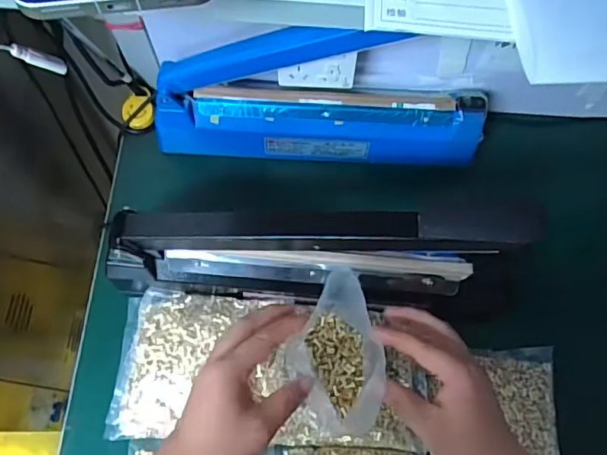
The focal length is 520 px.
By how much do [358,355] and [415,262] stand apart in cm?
11.4

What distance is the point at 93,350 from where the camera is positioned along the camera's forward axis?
0.585 m

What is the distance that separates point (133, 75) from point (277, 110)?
0.199m

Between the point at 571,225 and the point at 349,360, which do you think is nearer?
the point at 349,360

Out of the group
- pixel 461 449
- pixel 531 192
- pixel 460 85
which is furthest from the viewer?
pixel 531 192

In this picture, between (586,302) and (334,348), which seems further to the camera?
(586,302)

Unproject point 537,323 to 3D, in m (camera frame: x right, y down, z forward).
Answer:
(0.345, 0.142, 0.773)

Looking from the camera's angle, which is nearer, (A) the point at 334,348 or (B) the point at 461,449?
(B) the point at 461,449

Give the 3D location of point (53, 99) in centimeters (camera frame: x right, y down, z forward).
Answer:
(-33.5, -17.1, 70.0)

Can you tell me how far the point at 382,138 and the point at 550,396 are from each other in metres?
0.345

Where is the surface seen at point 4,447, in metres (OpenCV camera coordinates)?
(-0.694, 0.511, 1.214)

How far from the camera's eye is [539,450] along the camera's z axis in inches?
21.18

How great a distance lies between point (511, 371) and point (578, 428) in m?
0.234

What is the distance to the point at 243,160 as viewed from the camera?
2.437 feet

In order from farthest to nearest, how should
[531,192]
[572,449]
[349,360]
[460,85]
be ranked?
1. [531,192]
2. [572,449]
3. [460,85]
4. [349,360]

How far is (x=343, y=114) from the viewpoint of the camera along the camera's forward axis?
2.015 feet

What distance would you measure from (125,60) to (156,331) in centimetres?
33.2

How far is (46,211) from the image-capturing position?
0.851 meters

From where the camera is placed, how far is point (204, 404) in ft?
1.299

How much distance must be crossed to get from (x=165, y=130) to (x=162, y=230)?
0.156 m

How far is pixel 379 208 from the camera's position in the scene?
81.7 cm

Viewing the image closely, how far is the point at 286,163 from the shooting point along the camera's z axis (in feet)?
2.502

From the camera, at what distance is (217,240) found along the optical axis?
59.6cm
